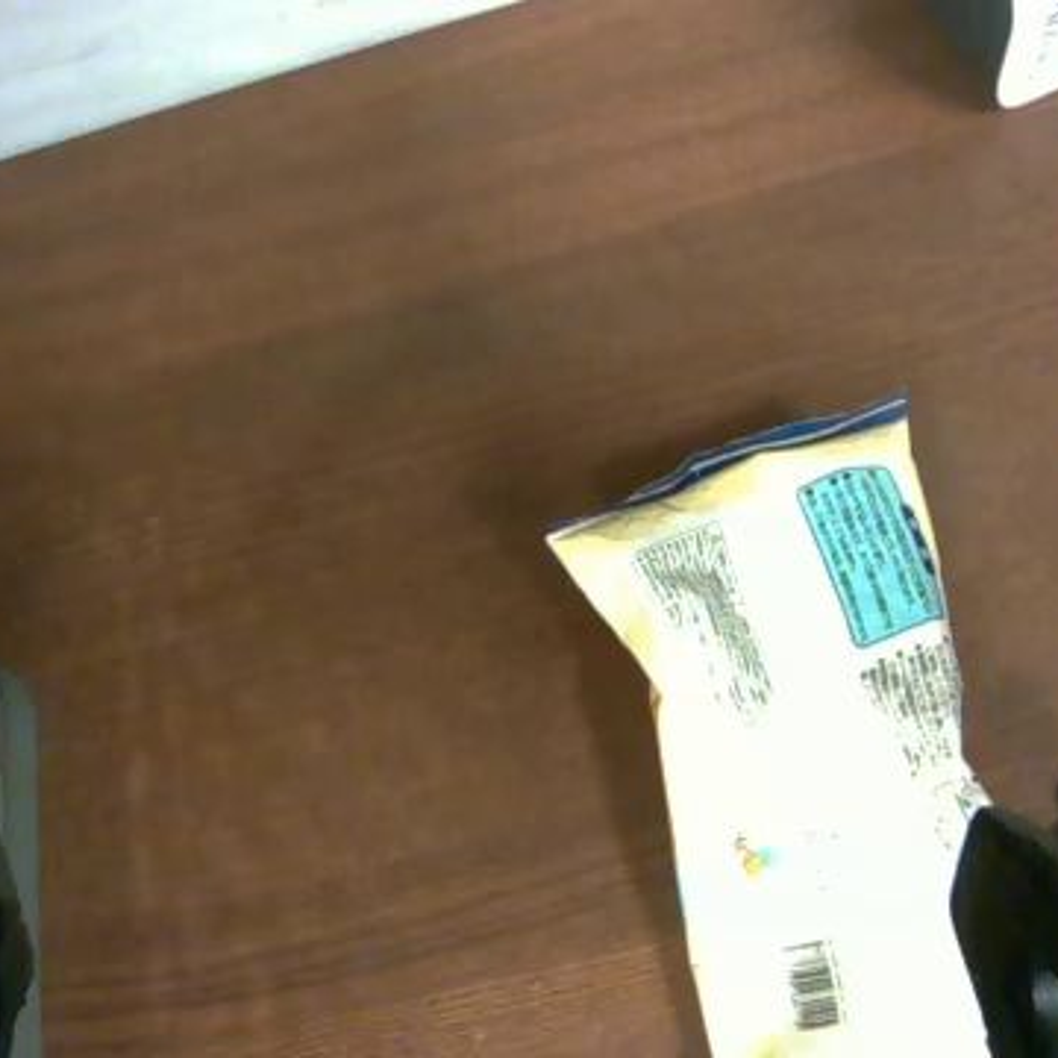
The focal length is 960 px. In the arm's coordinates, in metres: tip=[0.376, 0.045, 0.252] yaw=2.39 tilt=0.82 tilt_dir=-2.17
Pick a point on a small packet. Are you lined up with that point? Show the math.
Small packet: at (753, 571)
Going straight down, the gripper lands at: (602, 881)
Offset right in the picture: about 0.056 m
Offset up in the picture: about 0.100 m
Picture right, in the arm's axes = (cos(yaw), sin(yaw)) = (cos(2.39), sin(2.39)) = (-0.731, 0.683)
Picture up, in the arm's axes = (-sin(yaw), cos(yaw)) = (-0.683, -0.731)
Move = offset right * picture right + offset up * picture up = 0.056 * (-0.731, 0.683) + 0.100 * (-0.683, -0.731) = (-0.109, -0.035) m
New position = tip + move = (0.376, 0.045) + (-0.109, -0.035) = (0.267, 0.010) m
Length of the move = sqrt((-0.109)^2 + (-0.035)^2) = 0.114 m
Lined up (within 0.02 m)? 0.114 >= 0.02, so no
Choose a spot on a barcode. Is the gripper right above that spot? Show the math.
Barcode: at (812, 956)
Going straight down, the gripper lands at: (602, 881)
Offset right in the picture: about 0.067 m
Offset up in the picture: about -0.022 m
Picture right, in the arm's axes = (cos(yaw), sin(yaw)) = (cos(2.39), sin(2.39)) = (-0.731, 0.683)
Picture up, in the arm's axes = (-sin(yaw), cos(yaw)) = (-0.683, -0.731)
Move = offset right * picture right + offset up * picture up = 0.067 * (-0.731, 0.683) + (-0.022) * (-0.683, -0.731) = (-0.034, 0.062) m
New position = tip + move = (0.376, 0.045) + (-0.034, 0.062) = (0.342, 0.107) m
Length of the move = sqrt((-0.034)^2 + 0.062^2) = 0.071 m
Lined up (within 0.02 m)? 0.071 >= 0.02, so no
